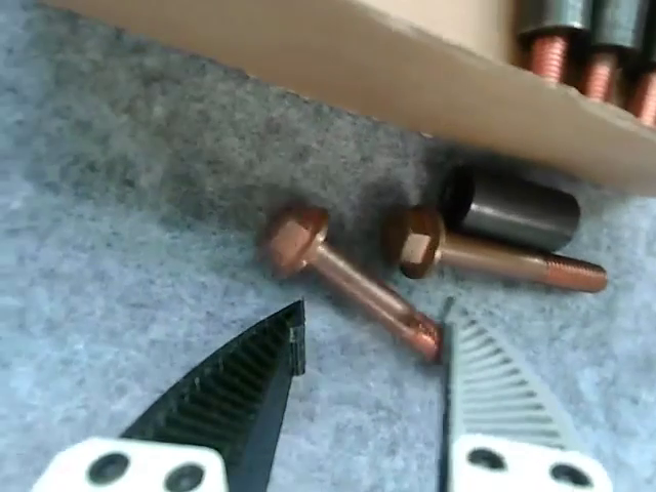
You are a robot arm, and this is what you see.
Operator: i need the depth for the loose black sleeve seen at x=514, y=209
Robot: Approximately 11.8 centimetres.
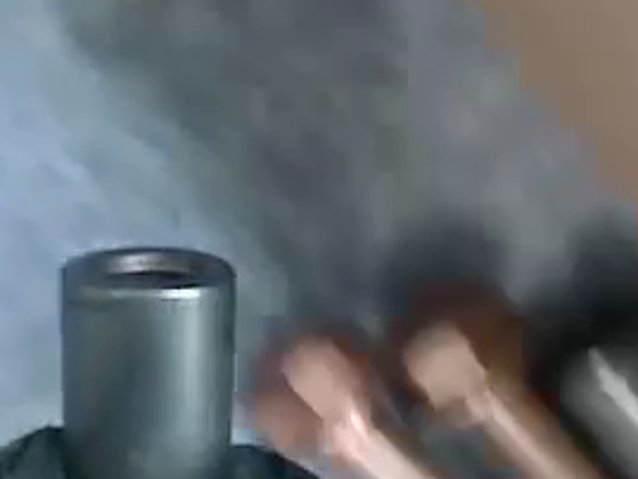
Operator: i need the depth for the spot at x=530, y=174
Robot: Approximately 14.7 centimetres.
